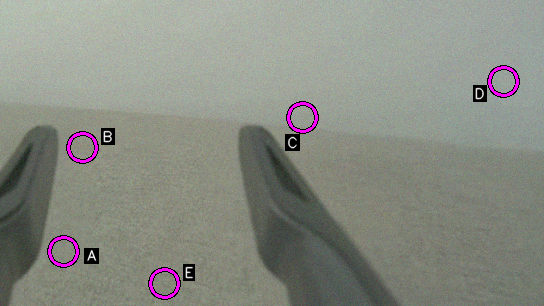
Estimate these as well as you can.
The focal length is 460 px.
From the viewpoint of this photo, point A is 28 centimetres away.
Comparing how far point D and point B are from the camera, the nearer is point B.
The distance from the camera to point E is 27 centimetres.
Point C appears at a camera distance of 65 centimetres.
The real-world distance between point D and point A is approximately 52 centimetres.
